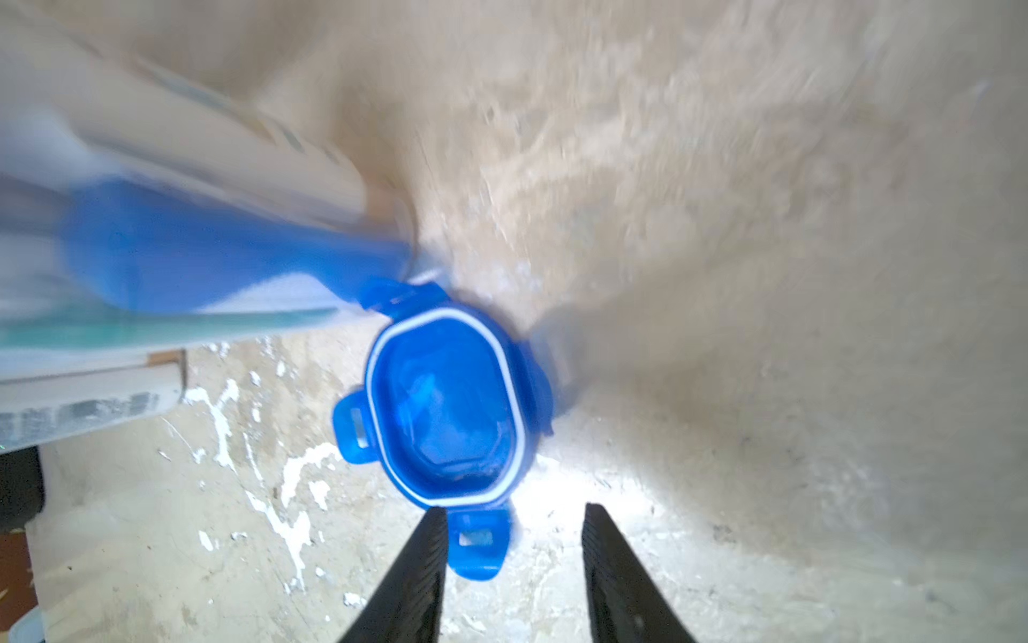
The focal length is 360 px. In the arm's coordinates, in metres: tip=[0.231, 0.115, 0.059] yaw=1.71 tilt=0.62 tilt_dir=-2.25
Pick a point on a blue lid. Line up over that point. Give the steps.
Blue lid: at (451, 405)
Going straight down, the gripper lands at: (568, 459)
Error right in the image: about -0.053 m
Error up in the image: about 0.014 m
Image right, in the arm's axes = (cos(yaw), sin(yaw)) = (cos(1.71), sin(1.71)) = (-0.139, 0.990)
Image up, in the arm's axes = (-sin(yaw), cos(yaw)) = (-0.990, -0.139)
Move = error right * image right + error up * image up = -0.053 * (-0.139, 0.990) + 0.014 * (-0.990, -0.139) = (-0.006, -0.054) m
Target = tip + move = (0.231, 0.115) + (-0.006, -0.054) = (0.225, 0.061) m
Distance to move = sqrt((-0.006)^2 + (-0.054)^2) = 0.054 m
Already lined up (within 0.02 m)? 0.054 >= 0.02, so no
